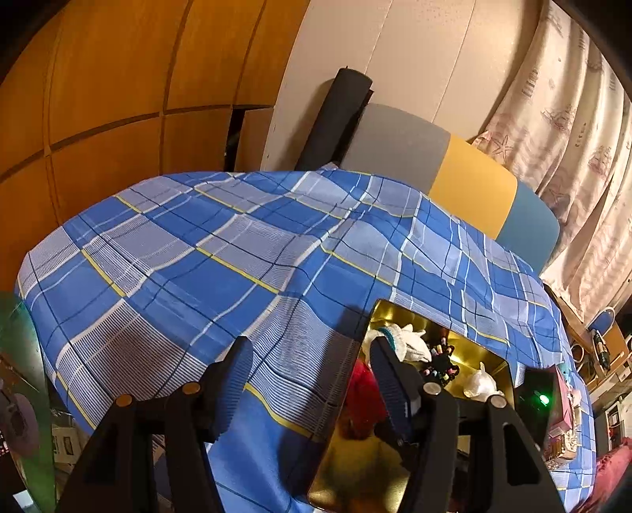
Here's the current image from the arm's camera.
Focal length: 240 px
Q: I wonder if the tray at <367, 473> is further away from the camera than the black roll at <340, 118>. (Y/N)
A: N
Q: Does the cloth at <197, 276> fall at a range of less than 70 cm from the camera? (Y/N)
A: Y
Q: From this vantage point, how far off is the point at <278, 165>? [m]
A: 1.329
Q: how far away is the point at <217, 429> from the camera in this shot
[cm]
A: 6.5
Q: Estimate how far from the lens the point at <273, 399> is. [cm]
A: 23.9
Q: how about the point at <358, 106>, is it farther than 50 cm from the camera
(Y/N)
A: Y
